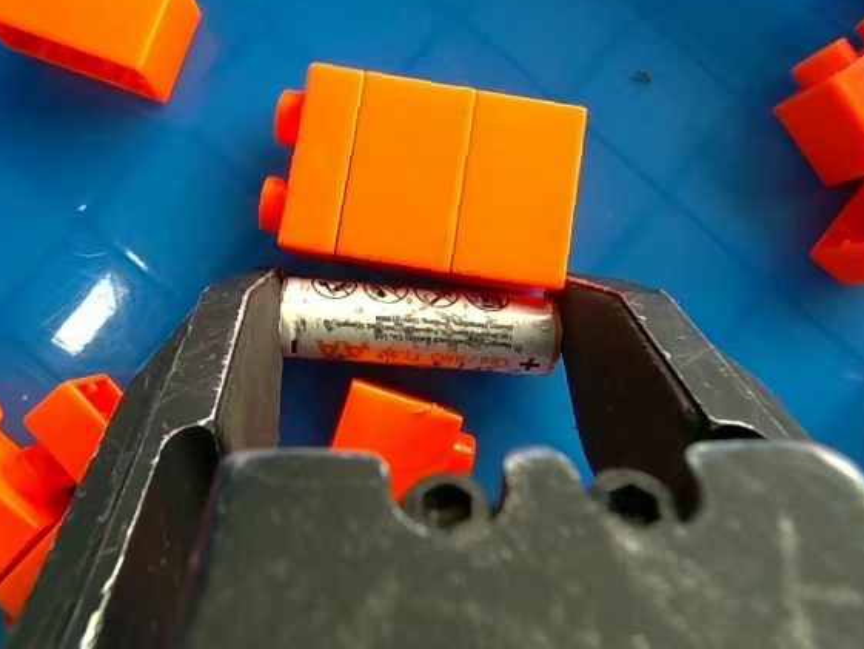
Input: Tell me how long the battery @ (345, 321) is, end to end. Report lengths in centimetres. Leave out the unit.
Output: 4.5
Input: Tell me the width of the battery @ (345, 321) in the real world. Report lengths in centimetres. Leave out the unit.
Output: 1.3
